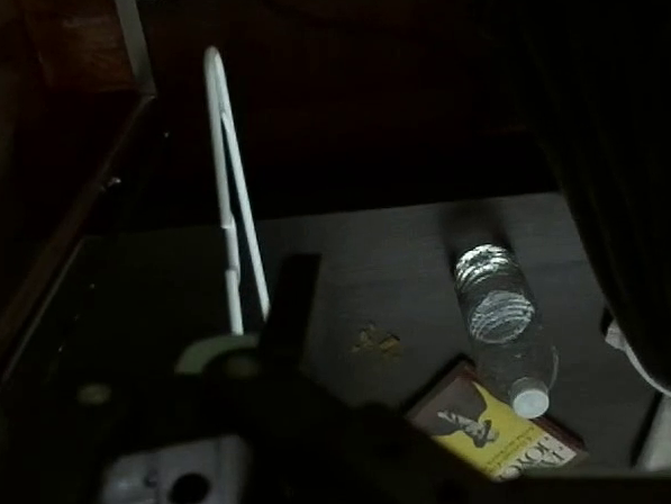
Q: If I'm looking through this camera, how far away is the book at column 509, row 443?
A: Looks like 86.2 centimeters.
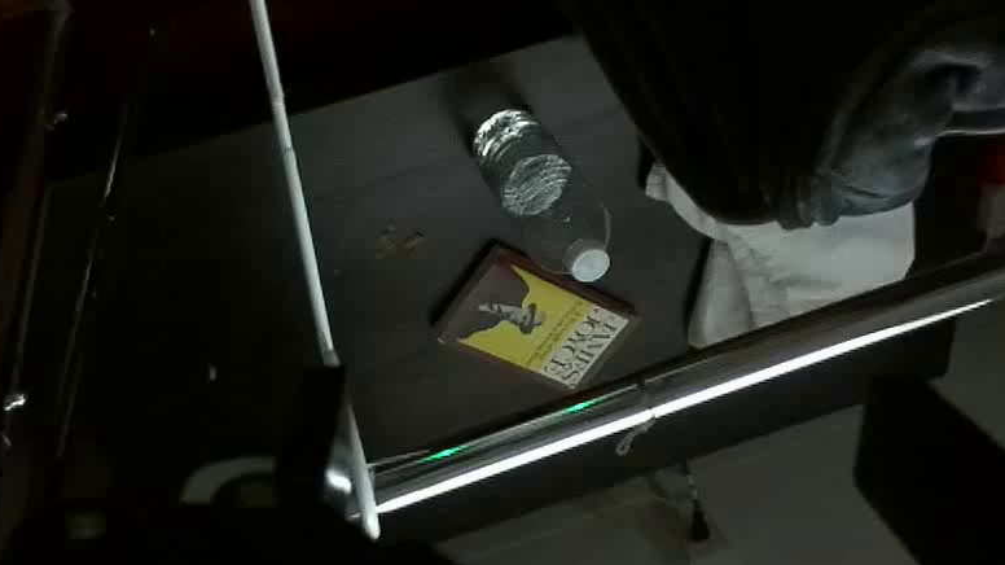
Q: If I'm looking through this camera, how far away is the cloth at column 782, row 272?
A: Looks like 88.6 centimeters.
